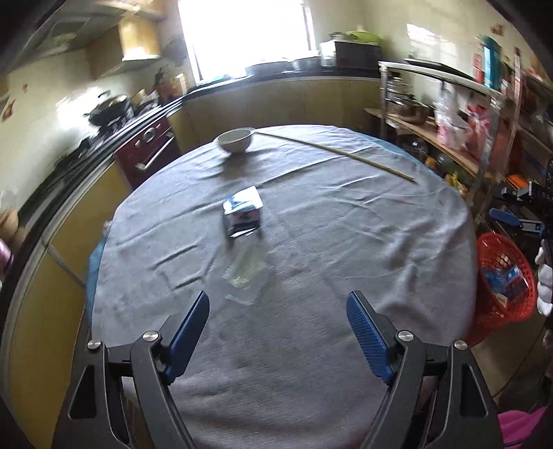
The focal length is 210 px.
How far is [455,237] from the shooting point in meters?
0.271

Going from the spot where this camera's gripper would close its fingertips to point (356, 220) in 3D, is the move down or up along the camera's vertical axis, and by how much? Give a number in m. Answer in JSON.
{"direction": "up", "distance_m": 0.064}

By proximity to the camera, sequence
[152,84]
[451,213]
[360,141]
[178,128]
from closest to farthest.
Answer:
[451,213]
[360,141]
[178,128]
[152,84]

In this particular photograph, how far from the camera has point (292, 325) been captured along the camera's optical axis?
238mm

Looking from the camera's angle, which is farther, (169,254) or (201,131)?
(201,131)

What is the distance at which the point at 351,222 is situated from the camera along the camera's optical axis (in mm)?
340

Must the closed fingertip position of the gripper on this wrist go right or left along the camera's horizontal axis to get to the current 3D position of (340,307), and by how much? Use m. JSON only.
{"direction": "right", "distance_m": 0.080}

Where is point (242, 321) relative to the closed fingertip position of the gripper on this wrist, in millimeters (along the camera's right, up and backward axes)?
(-42, -70, -120)

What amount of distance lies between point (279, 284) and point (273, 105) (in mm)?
1477

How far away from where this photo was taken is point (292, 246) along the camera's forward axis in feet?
1.057

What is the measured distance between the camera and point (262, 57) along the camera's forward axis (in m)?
1.483

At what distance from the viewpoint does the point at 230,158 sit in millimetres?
578

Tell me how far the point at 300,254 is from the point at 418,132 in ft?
2.715

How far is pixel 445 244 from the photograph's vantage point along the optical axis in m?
0.270

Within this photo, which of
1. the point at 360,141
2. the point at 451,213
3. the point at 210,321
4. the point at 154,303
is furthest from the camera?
the point at 360,141

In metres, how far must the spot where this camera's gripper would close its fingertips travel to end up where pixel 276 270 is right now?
0.166

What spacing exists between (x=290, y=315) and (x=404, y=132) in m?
1.273

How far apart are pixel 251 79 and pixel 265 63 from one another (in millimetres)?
197

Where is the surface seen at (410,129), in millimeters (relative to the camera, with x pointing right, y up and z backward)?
(602, 484, -722)

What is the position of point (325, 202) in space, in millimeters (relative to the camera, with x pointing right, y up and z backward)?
(91, 64, -384)

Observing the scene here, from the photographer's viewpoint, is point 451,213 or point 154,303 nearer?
point 154,303

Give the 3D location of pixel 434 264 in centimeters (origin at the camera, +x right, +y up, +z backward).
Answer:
(24.0, -4.1, -25.5)

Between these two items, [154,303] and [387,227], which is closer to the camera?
[154,303]

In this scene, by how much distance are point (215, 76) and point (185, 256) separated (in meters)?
2.085

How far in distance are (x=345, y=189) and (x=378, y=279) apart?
8.32 inches

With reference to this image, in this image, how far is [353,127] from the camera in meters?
1.471

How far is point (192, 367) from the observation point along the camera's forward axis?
0.210m
